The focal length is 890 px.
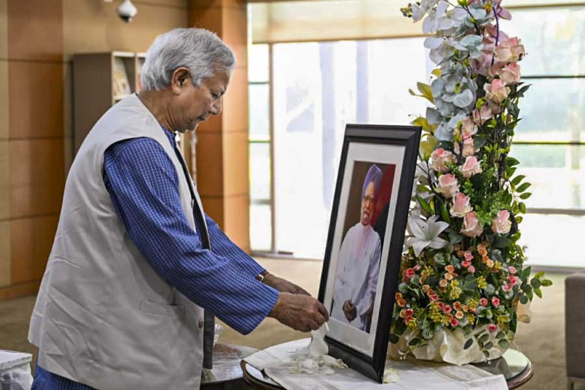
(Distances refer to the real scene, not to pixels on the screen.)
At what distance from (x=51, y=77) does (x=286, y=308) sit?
262 inches

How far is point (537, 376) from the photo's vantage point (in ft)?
17.7

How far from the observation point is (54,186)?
27.5 feet

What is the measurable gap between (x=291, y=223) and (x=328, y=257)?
25.6ft

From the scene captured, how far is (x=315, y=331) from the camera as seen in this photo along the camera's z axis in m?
2.36

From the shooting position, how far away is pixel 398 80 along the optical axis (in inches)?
379

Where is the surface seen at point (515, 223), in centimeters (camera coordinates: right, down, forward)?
(60, 8, 239)

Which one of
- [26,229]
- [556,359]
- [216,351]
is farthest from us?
[26,229]

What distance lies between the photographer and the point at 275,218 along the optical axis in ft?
33.8

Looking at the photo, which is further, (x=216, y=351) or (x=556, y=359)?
(x=556, y=359)

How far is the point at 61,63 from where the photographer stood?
841cm

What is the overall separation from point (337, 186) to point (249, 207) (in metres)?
8.05

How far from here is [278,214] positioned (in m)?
10.3

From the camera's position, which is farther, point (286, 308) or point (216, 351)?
point (216, 351)

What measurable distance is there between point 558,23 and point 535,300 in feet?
9.69

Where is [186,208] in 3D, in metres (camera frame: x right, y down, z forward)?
(-0.27, 0.03, 2.25)

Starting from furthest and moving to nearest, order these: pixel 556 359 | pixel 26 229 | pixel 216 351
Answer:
pixel 26 229 > pixel 556 359 > pixel 216 351

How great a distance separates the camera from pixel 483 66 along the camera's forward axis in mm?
2375

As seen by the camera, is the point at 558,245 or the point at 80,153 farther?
the point at 558,245

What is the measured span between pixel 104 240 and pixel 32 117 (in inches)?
246

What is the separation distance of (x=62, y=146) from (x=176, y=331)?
6.53 meters

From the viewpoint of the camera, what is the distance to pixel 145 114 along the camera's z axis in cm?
226

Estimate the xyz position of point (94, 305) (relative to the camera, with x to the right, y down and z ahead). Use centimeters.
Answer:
(-49, 28, 223)
